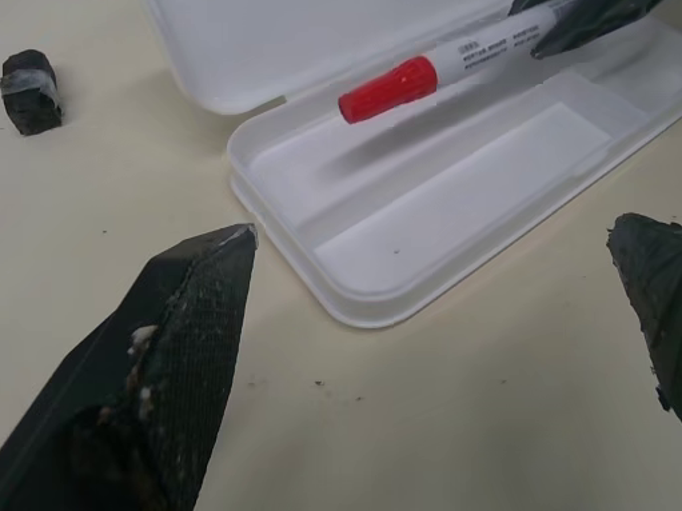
Question: What's the range from the camera to the slim white-barrelled red marker?
(a) 0.09m (b) 0.18m
Answer: b

Question: Let me know whether the slim white-barrelled red marker exceeds 0.03m in width.
(a) Yes (b) No
Answer: b

